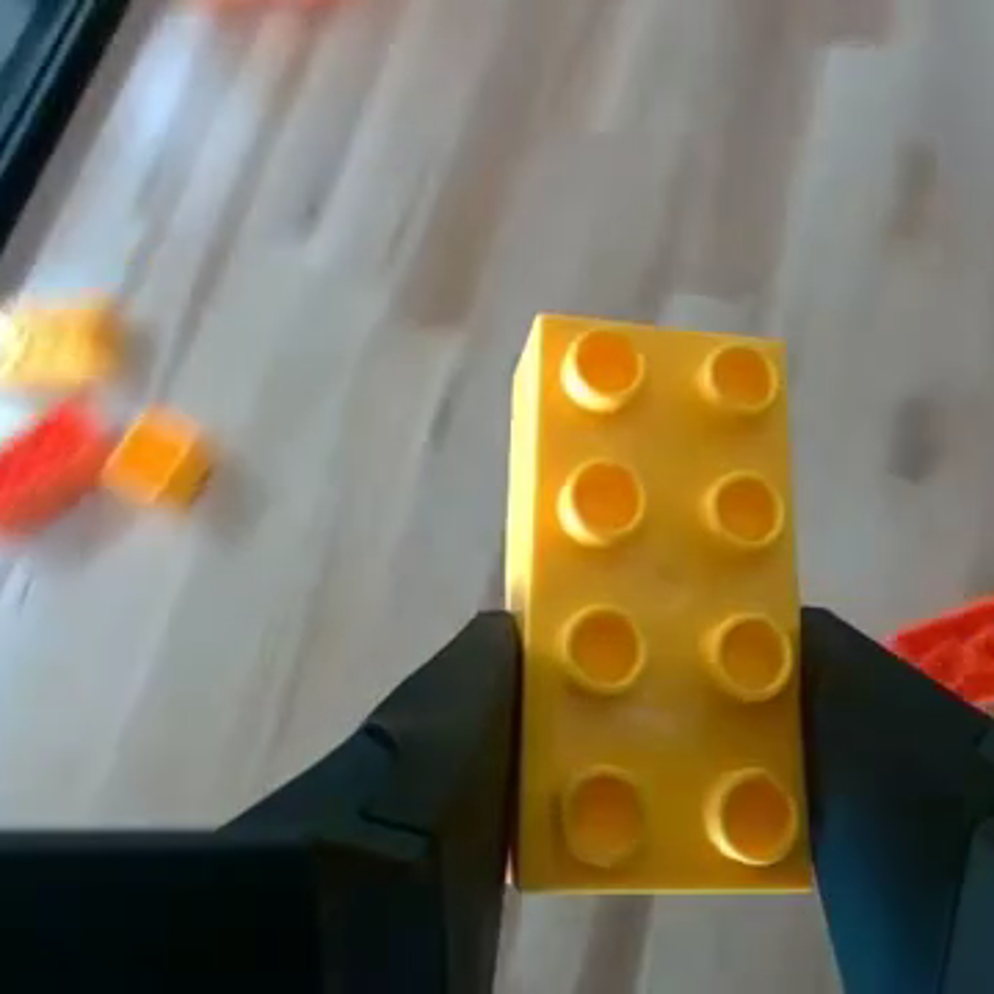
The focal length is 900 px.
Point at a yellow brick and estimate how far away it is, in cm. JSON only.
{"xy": [661, 608], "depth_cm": 9.6}
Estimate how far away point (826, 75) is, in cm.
41.4
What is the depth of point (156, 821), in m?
0.35
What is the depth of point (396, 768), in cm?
6.7
